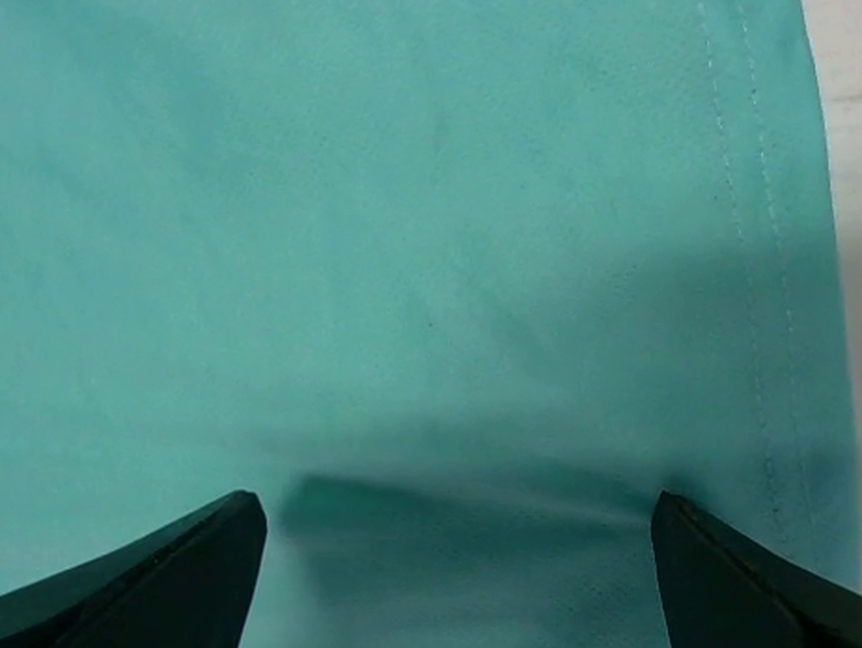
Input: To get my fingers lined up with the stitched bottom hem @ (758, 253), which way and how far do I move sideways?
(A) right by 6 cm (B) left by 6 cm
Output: A
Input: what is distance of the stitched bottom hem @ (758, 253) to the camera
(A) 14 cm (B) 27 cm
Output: A
